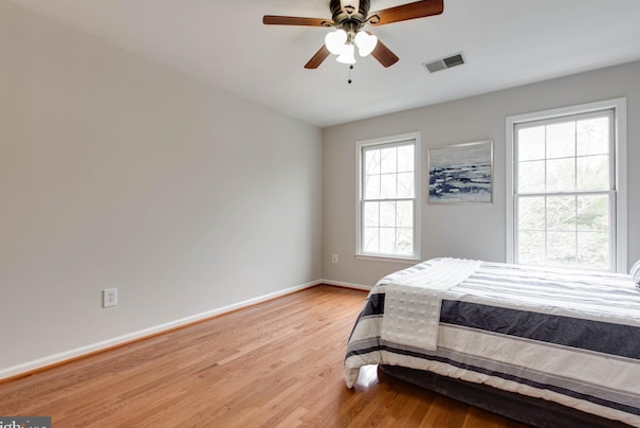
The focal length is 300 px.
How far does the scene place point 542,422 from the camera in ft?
4.91

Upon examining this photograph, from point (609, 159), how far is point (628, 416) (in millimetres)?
2582

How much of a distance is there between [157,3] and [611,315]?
314cm

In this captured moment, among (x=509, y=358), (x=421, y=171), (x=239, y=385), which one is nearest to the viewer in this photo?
(x=509, y=358)

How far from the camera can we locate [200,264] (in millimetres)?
3132

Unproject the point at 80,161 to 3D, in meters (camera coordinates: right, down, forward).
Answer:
(-1.85, -0.41, 2.32)

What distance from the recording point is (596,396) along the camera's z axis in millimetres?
1356

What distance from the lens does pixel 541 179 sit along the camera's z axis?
324 centimetres

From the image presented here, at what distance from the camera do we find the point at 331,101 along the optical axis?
372cm

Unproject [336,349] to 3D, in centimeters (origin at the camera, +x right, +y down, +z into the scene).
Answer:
(14, 110, 245)

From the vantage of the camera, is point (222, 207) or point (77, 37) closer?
point (77, 37)

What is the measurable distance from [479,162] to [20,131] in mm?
4161

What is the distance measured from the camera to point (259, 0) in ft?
6.49

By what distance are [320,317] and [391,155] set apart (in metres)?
2.42

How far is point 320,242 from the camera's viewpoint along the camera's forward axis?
481cm

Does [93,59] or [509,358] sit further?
[93,59]

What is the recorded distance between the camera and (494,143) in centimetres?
343

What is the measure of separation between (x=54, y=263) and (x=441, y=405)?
2.76m

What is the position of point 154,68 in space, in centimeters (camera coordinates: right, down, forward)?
(-152, -134, 277)

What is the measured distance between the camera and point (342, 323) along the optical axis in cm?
304

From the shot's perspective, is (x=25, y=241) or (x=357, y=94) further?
(x=357, y=94)

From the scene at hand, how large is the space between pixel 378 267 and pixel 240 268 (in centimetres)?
188

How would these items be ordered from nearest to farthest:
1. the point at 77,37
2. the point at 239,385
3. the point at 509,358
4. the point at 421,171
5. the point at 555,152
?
the point at 509,358 → the point at 239,385 → the point at 77,37 → the point at 555,152 → the point at 421,171
